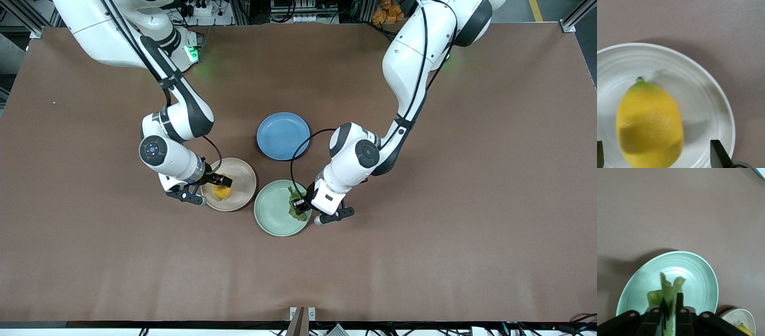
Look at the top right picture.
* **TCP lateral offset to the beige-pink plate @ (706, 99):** 5 centimeters right
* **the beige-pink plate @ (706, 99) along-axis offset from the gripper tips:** 4 centimeters
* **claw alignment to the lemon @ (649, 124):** 1 centimeter left, 2 centimeters up
